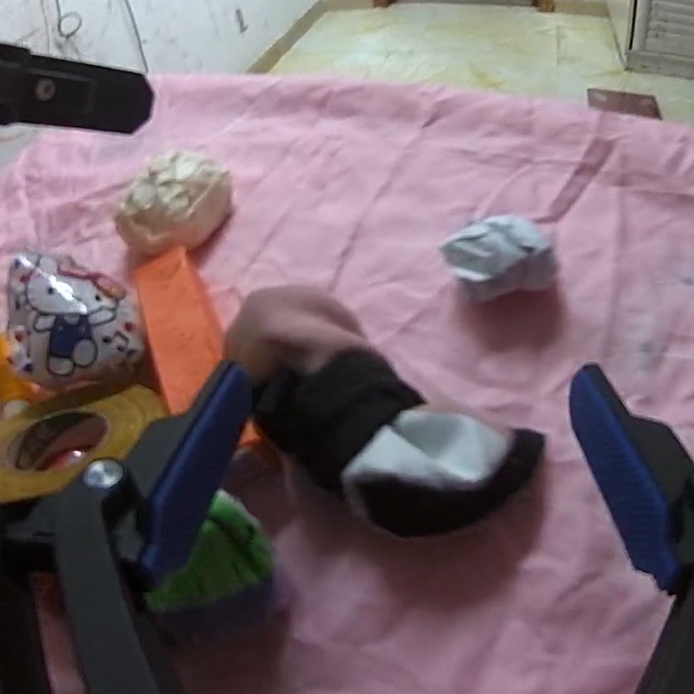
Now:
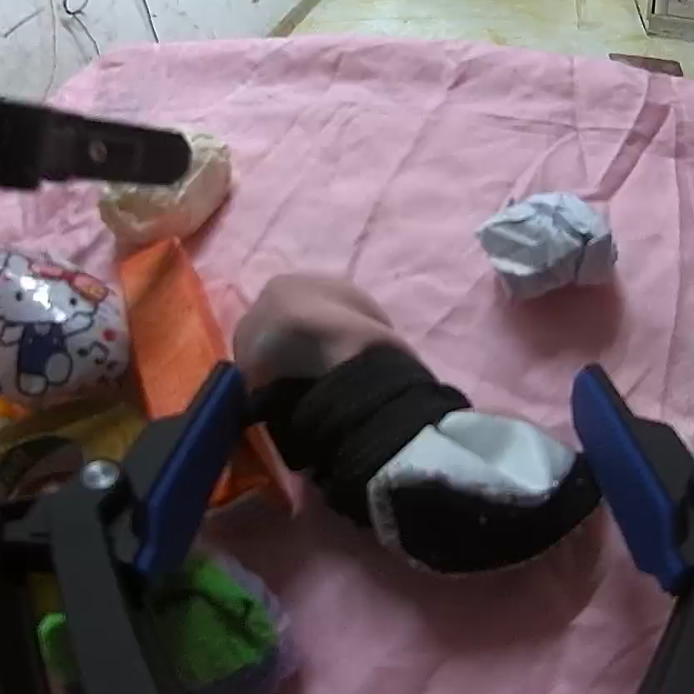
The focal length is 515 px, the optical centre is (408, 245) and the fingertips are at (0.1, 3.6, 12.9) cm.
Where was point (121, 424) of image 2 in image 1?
[138, 400]
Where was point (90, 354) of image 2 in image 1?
[113, 342]
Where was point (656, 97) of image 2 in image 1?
[604, 133]
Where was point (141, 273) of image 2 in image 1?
[153, 278]
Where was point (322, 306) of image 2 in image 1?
[303, 320]
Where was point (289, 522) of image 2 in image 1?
[281, 481]
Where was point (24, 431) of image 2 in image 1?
[49, 409]
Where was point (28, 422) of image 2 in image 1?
[51, 403]
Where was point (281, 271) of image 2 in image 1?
[273, 281]
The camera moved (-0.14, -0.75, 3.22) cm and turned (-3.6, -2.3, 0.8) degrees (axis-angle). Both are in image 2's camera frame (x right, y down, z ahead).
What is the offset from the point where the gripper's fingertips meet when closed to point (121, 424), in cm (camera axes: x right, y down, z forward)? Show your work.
In image 1: (138, 400)
Lens distortion: too large to triangulate
Depth ≈ 12.3 cm
Right of the camera ≈ -8.2 cm
Down from the camera ≈ 5.1 cm
From the fingertips = (right, down, depth) - fingertips = (-8.2, 5.1, 12.3) - (0.1, 3.6, 12.9) = (-8.3, 1.5, -0.6) cm
Would closing now pinch that exact spot? no
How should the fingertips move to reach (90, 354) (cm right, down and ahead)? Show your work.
In image 1: (113, 342)
Lens distortion: too large to triangulate
Depth ≈ 13.1 cm
Right of the camera ≈ -9.6 cm
Down from the camera ≈ 3.3 cm
From the fingertips = (right, down, depth) - fingertips = (-9.6, 3.3, 13.1) - (0.1, 3.6, 12.9) = (-9.7, -0.3, 0.2) cm
Would closing now pinch that exact spot? no
